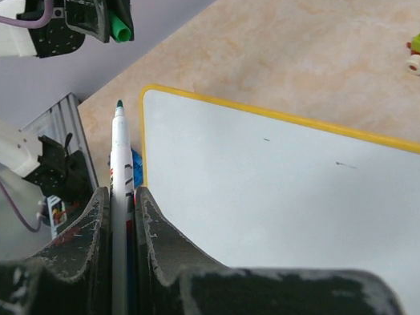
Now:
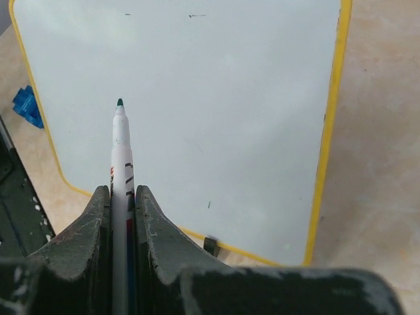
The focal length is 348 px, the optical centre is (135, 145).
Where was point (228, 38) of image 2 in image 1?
[376, 194]
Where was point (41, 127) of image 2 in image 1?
hidden
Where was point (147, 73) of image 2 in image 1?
[271, 193]
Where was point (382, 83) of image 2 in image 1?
out of view
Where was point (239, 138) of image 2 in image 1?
hidden
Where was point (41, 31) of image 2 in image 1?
[166, 123]
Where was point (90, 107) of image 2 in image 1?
[199, 201]
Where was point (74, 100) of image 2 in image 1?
[183, 189]
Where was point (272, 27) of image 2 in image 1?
out of view
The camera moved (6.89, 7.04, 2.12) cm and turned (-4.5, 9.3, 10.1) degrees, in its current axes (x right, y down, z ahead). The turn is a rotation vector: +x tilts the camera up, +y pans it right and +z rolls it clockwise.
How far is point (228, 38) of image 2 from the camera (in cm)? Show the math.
Match in image 1: (376, 194)
Lens distortion: small
With the camera's turn undone = (376, 194) rotated by (4.5, -9.3, -10.1) degrees = (302, 129)
Parallax in y = 129 - 38 = 91 px
Pixels from centre = 129 - 145 = -16 px
Depth = (focal length * move down - pixels from centre * move ahead) / parallax = (348 * 7.04 - (-16) * 2.12) / 91 = (2449.92 - (-33.92)) / 91 = 2483.84 / 91 = 27.3 cm
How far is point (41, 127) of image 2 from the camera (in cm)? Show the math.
Match in image 1: hidden, so can't triangulate
Depth by eye ≈ 62.0 cm
